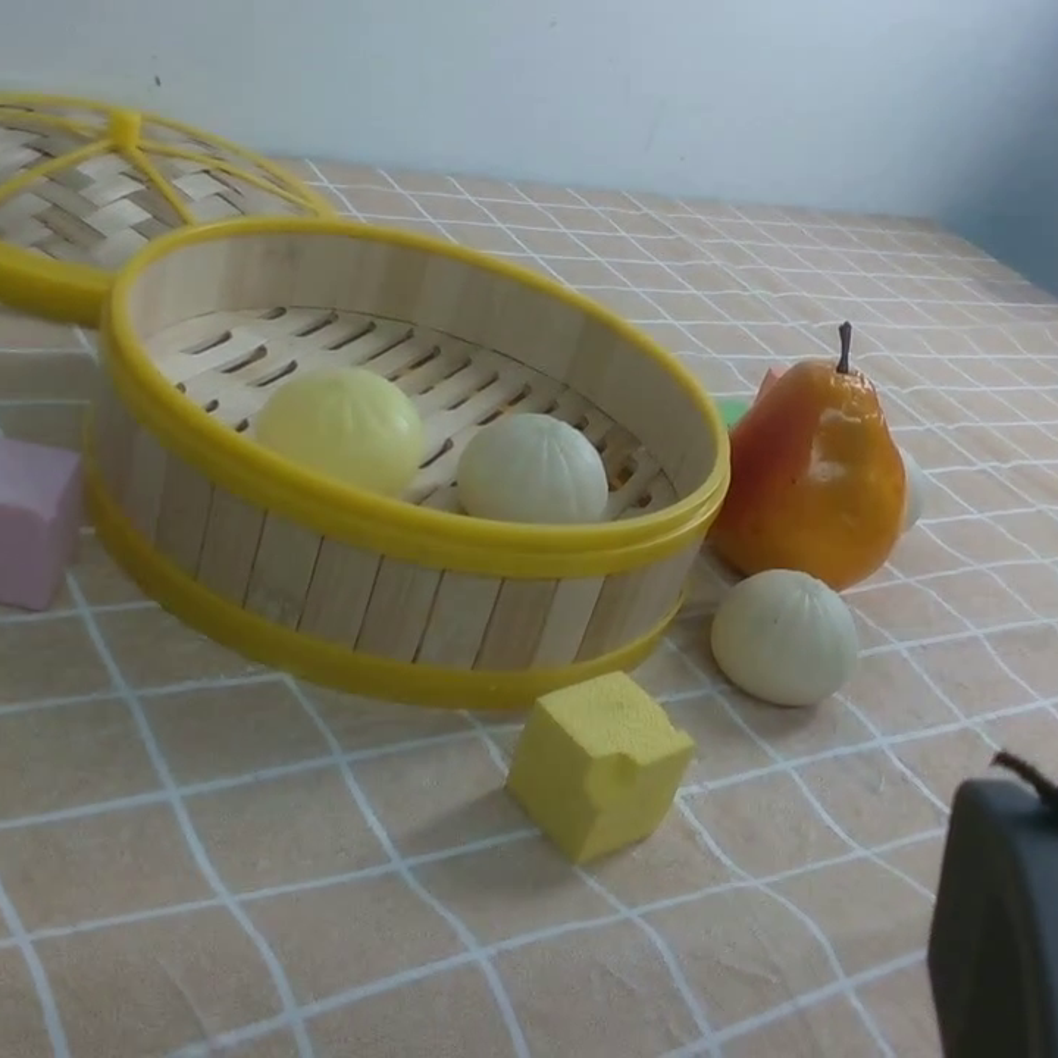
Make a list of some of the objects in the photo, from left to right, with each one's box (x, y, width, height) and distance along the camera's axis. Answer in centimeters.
- bamboo steamer basket: [85, 217, 644, 491]; 38.3 cm
- pale yellow ball: [253, 367, 172, 130]; 41.4 cm
- white ball: [456, 413, 152, 112]; 43.1 cm
- yellow cube: [507, 672, 188, 191]; 35.5 cm
- white ball: [711, 570, 149, 137]; 44.7 cm

